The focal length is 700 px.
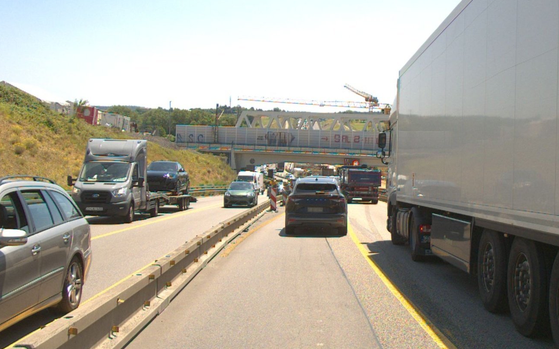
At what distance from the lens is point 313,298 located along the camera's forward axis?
9.10 m

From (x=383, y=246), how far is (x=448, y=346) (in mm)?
10482

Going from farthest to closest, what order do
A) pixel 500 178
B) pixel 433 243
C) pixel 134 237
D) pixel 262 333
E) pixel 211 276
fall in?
pixel 134 237 → pixel 433 243 → pixel 211 276 → pixel 500 178 → pixel 262 333

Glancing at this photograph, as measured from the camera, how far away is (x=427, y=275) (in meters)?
11.5

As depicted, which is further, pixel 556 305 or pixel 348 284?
pixel 348 284

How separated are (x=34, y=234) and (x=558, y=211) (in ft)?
16.9

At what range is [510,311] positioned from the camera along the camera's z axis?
7.56 metres

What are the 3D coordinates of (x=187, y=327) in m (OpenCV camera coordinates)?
(-0.96, 1.53, 7.35)

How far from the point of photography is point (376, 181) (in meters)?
52.1

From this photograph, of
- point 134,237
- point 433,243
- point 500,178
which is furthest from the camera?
point 134,237

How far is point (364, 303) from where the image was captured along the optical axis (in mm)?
8782

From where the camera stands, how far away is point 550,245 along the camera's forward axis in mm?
6376

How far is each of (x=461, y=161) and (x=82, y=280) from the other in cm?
521

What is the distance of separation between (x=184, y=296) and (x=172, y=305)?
0.67m

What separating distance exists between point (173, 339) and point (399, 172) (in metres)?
10.1

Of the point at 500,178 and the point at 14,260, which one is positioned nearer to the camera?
the point at 14,260

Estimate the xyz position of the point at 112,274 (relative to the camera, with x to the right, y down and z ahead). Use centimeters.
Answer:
(-265, 151, 1119)

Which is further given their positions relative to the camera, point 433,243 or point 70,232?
point 433,243

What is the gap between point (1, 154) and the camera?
3994cm

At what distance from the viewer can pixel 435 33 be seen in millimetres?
11449

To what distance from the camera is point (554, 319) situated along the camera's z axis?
20.1 ft

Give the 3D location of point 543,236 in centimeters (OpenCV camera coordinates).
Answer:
(248, 55, 642)

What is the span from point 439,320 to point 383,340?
1.40m
